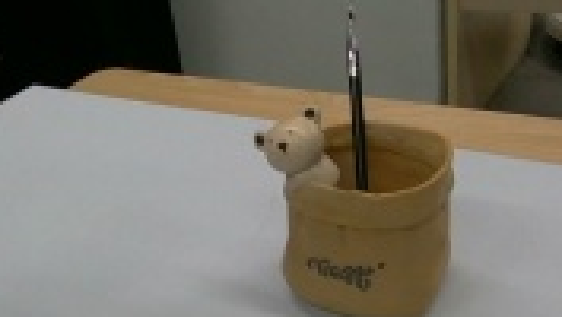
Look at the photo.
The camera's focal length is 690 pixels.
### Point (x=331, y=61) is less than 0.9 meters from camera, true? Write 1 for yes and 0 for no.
0

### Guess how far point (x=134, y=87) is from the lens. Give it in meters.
0.702 meters.

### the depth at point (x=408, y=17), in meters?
1.594 meters.

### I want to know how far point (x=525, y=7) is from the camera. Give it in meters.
1.514 meters.

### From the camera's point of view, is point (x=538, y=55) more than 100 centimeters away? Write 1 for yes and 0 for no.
1

